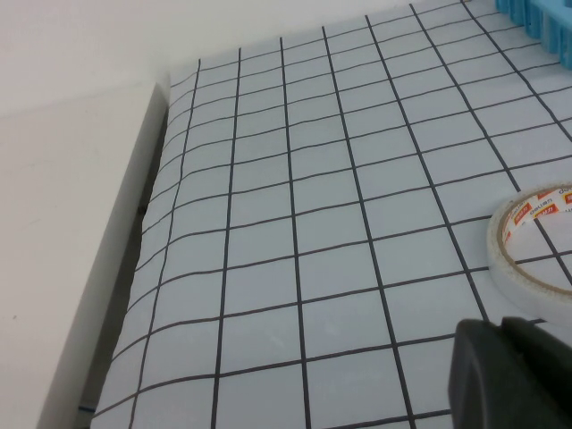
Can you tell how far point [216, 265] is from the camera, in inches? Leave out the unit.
14.2
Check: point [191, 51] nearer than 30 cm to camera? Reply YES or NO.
NO.
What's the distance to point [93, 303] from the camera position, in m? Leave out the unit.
0.403
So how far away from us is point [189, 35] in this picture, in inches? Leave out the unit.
24.1
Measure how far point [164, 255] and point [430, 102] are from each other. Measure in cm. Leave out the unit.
24.7
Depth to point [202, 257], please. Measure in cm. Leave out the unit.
37.1
